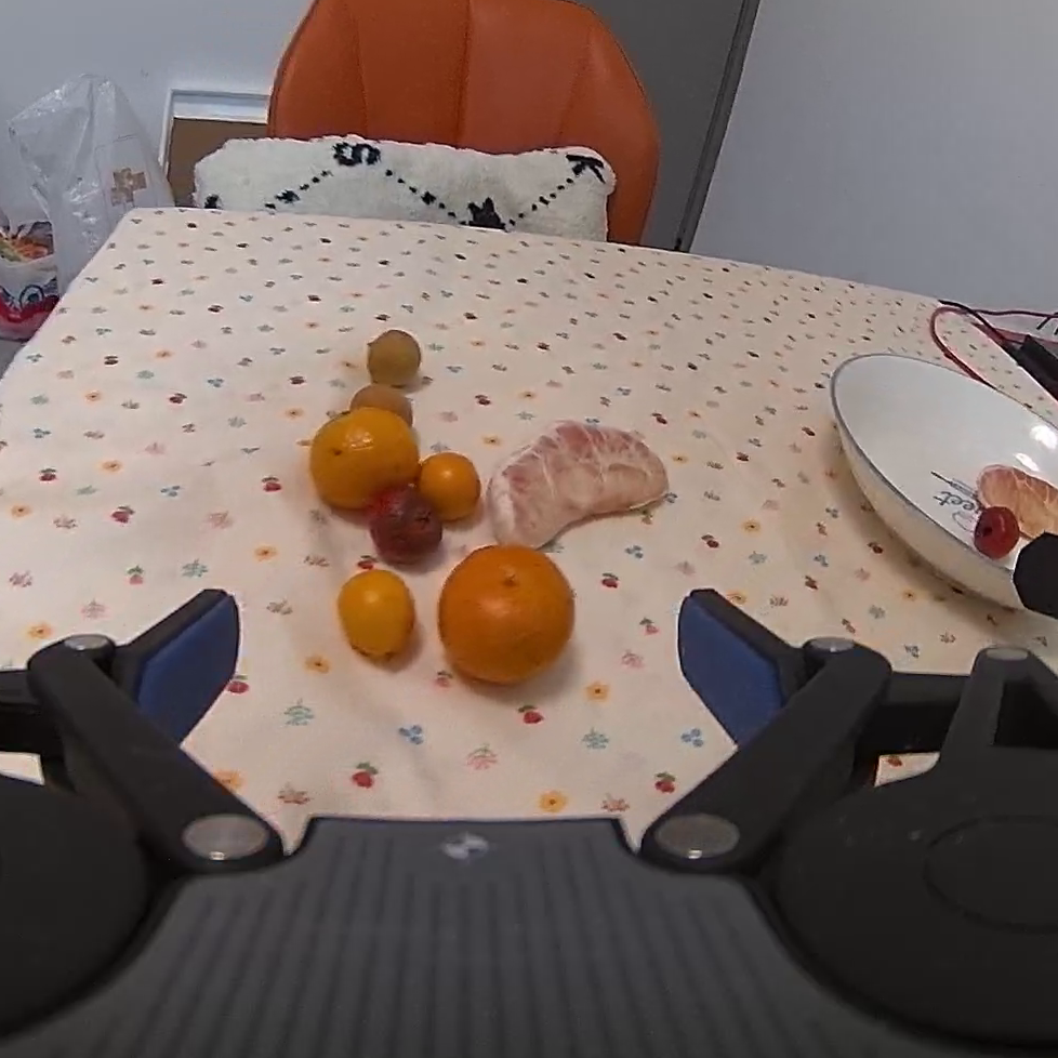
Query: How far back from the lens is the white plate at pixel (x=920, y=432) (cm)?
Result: Somewhere near 41.5 centimeters.
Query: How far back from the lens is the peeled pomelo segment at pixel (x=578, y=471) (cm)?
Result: Somewhere near 32.0 centimeters.
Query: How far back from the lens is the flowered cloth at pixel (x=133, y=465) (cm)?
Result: Somewhere near 29.4 centimeters.
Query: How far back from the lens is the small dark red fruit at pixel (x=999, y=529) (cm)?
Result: Somewhere near 32.4 centimeters.
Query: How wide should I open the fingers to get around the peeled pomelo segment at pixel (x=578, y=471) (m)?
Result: That'd be about 0.039 meters.
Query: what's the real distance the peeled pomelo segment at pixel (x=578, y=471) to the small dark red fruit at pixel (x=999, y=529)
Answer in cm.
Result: It's about 21.6 centimeters.
